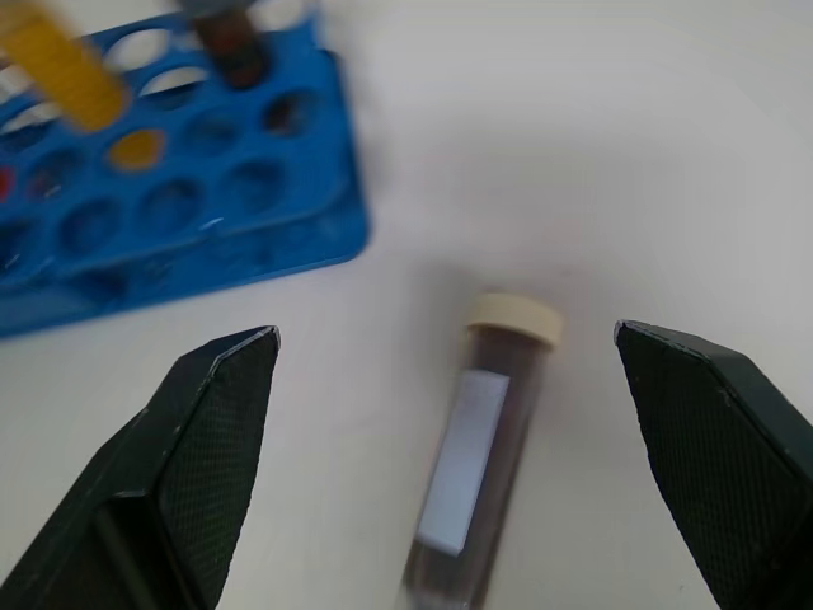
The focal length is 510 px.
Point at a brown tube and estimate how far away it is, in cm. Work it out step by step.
Pixel: (473, 455)
Edge pixels: (441, 446), (517, 466)
Size in the image = √((517 - 441)² + (466 - 446)²) = 79 px
True size ≈ 2.5 cm
Distance = focal length · true size / size in the image = 510 · 2.5 / 79 = 16.1 cm
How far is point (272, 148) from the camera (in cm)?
20.0
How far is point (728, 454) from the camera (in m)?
0.068
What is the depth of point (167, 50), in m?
0.231
